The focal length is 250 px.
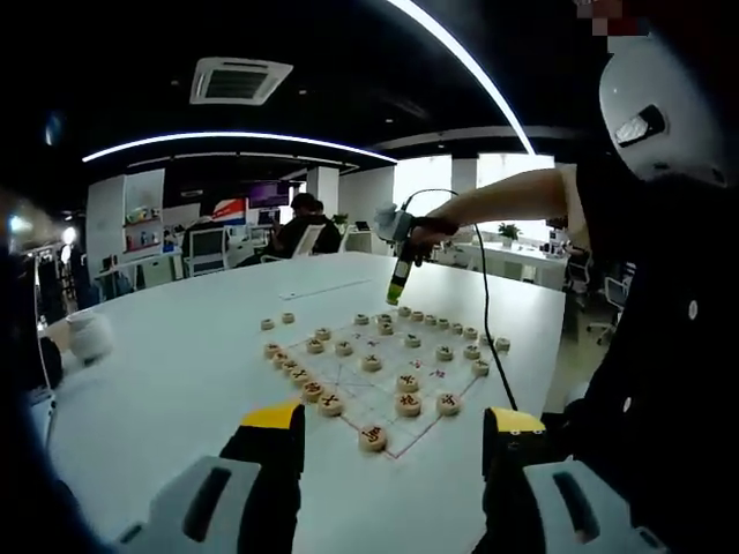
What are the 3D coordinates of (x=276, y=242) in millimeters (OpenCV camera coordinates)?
(-963, -474, 1926)

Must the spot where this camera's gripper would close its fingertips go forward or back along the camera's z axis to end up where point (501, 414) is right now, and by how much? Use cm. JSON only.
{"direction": "back", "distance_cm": 3.0}

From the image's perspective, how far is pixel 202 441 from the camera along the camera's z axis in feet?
0.52

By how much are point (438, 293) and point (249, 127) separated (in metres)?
4.27

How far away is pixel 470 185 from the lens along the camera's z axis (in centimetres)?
426.3

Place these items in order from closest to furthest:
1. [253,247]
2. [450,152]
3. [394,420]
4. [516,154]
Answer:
1. [394,420]
2. [253,247]
3. [516,154]
4. [450,152]

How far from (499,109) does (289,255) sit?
3456 mm

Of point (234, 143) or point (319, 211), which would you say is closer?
point (319, 211)

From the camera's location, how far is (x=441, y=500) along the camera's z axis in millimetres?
137

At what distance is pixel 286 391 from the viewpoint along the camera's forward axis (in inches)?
10.23

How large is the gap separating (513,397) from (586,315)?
345.9cm

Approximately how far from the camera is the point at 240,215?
200.66 inches

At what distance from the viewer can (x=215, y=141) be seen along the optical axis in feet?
9.47

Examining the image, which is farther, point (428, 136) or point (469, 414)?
point (428, 136)

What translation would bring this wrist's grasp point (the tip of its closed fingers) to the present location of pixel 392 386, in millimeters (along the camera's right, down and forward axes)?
(9, 59, 161)

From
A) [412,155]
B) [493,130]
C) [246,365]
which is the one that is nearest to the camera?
[246,365]

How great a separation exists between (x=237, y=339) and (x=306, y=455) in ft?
0.90

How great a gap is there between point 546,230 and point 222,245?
16.042ft

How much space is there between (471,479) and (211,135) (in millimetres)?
4496

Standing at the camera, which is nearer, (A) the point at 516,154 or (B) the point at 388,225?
(B) the point at 388,225

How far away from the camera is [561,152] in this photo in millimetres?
2946

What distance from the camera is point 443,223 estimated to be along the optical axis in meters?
0.43

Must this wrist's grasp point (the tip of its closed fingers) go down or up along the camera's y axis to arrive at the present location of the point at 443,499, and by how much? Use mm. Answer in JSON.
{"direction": "down", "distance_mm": 108}

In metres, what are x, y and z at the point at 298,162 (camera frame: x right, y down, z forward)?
(-2.255, -3.440, 5.195)

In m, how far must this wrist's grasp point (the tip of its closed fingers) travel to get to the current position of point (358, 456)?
0.11

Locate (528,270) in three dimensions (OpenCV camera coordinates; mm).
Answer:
(2346, -444, 3544)

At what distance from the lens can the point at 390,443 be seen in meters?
0.20
